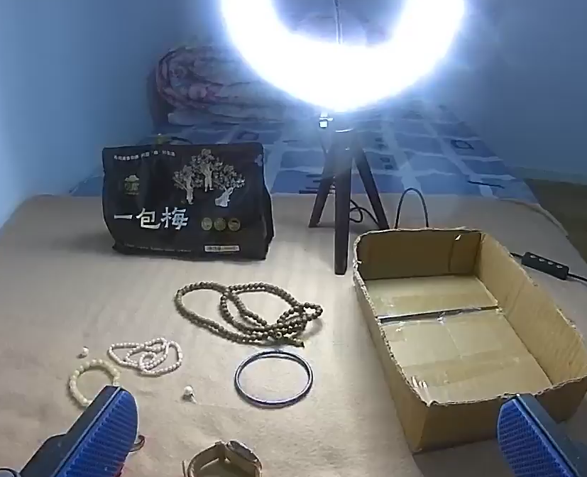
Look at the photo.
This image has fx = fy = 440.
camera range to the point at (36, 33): 71.6 cm
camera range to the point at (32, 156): 77.2 cm
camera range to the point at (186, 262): 58.1 cm
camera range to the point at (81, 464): 7.6 cm
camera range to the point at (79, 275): 55.4 cm
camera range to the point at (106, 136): 106.8 cm
